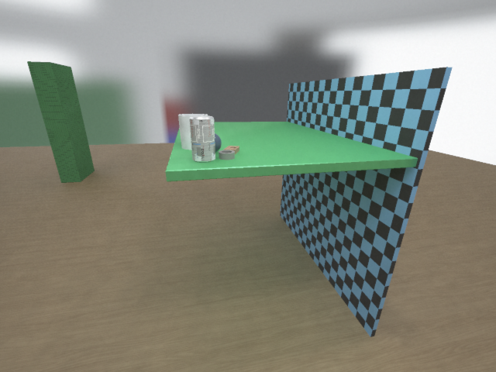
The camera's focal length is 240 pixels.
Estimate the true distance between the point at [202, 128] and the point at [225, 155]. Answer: ~106 mm.
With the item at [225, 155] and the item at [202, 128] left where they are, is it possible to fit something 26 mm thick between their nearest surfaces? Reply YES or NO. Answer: NO.
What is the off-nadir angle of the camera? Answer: ~69 deg.
